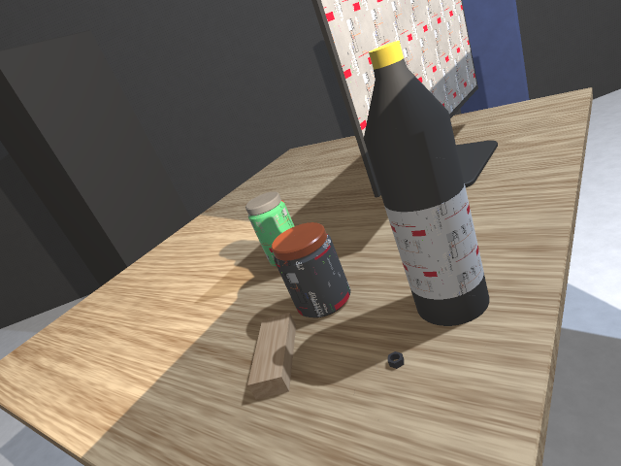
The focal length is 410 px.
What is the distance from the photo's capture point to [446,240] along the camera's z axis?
1.425 ft

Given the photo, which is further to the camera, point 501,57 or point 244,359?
point 501,57

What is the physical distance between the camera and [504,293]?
50.0cm

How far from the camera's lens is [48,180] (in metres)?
2.04

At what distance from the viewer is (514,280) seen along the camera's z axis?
0.51 meters

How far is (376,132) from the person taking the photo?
0.41m

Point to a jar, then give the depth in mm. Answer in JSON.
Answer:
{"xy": [310, 270], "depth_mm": 549}

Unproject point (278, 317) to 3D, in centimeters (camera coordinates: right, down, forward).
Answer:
(-4.4, 11.9, 58.1)

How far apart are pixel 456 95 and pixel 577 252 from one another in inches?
50.27

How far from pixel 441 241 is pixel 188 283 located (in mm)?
574

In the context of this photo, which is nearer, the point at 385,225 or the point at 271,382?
the point at 271,382

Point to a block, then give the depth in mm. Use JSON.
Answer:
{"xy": [273, 357], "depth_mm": 510}

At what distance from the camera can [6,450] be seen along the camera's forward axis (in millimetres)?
2029

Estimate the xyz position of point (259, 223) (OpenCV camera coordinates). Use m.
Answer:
(-0.089, -0.016, 0.725)

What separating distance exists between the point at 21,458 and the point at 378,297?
2199 mm

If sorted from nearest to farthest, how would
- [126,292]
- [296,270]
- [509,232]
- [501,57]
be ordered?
1. [296,270]
2. [509,232]
3. [126,292]
4. [501,57]

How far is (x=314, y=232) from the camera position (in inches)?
22.24

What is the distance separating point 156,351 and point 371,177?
0.44m

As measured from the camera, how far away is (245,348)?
59.0 centimetres

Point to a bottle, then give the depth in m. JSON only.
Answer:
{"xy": [424, 192], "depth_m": 0.412}
